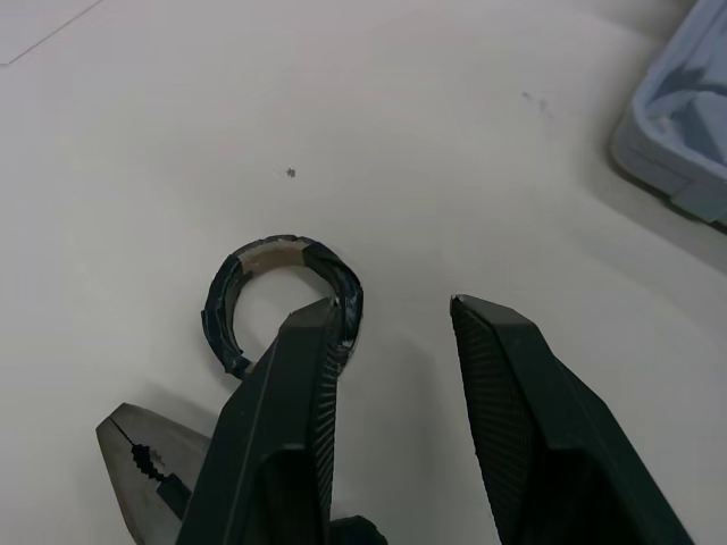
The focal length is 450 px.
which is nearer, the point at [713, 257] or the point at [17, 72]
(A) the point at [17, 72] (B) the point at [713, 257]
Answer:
B
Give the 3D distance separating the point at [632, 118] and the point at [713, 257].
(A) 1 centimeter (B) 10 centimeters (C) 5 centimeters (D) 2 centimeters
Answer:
C
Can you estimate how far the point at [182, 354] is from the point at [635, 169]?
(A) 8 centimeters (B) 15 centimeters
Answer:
B
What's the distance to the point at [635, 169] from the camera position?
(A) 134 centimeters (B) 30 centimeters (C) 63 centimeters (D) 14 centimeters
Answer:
D
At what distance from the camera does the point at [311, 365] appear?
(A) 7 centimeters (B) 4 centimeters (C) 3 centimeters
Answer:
A
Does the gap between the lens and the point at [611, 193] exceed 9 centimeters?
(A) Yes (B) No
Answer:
A
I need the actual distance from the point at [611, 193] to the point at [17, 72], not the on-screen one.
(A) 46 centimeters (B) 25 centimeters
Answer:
B
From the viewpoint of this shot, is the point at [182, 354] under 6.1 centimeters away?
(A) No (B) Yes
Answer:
A
